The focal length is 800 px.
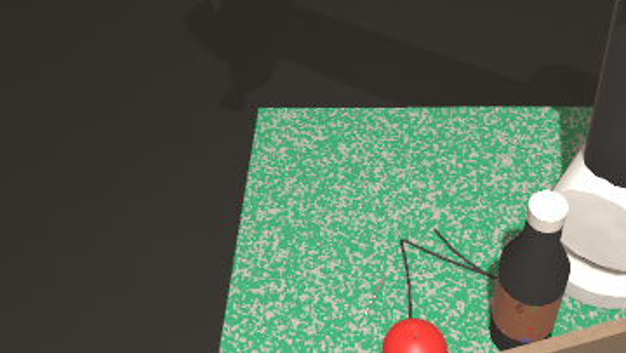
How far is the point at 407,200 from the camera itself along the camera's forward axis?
95.8cm

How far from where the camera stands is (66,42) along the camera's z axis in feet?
7.777

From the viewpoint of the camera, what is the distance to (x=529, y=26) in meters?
2.217

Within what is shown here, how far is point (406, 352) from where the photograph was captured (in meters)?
0.789

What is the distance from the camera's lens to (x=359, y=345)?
0.857m

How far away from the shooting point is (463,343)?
84.9cm
